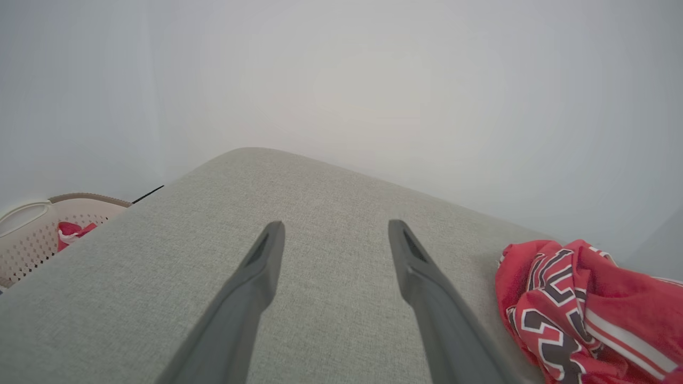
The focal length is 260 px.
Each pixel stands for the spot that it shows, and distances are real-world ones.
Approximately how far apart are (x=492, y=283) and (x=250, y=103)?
0.62 meters

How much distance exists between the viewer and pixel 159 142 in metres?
0.77

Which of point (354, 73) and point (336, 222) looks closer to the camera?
point (336, 222)

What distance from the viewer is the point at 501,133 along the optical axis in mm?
569

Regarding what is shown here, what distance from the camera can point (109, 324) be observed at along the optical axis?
19.4 centimetres

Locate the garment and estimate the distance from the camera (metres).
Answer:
[581,303], 0.199 metres

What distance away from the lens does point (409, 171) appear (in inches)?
25.52

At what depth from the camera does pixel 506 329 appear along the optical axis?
246mm

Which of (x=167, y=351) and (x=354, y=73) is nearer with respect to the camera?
(x=167, y=351)

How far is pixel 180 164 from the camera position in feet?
2.59

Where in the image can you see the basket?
(38, 234)

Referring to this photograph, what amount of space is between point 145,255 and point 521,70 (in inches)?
26.43

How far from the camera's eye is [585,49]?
18.40 inches

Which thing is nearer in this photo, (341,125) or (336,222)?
(336,222)

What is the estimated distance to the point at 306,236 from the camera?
0.30 m

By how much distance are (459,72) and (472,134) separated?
0.14m

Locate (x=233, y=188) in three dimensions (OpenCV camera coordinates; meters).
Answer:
(-0.145, 0.004, 0.362)

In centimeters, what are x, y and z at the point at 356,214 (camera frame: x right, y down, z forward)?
(2.4, 3.9, 35.5)

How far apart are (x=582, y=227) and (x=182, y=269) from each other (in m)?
0.85
